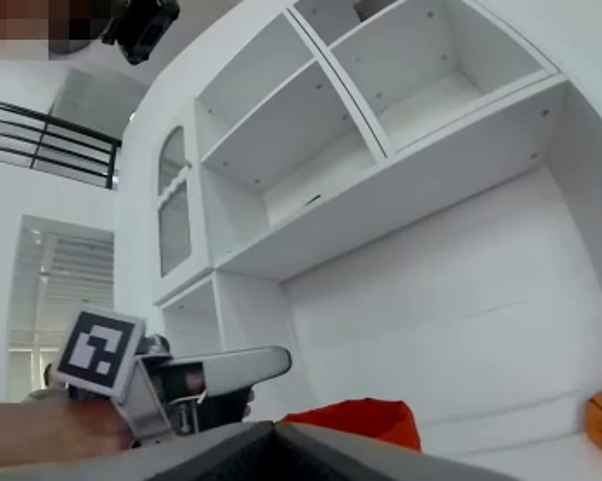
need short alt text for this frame Gripper view of a white shelving unit
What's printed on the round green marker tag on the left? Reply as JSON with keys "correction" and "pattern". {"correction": "the tag is square and black and white, not round and green", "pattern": "blocky white shape on a black square with a white border"}
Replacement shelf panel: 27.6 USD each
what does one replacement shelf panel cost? One replacement shelf panel costs 27.6 USD.
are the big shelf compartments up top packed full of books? No, they look mostly empty.
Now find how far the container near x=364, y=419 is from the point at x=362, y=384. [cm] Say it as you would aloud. Twenty-five centimetres
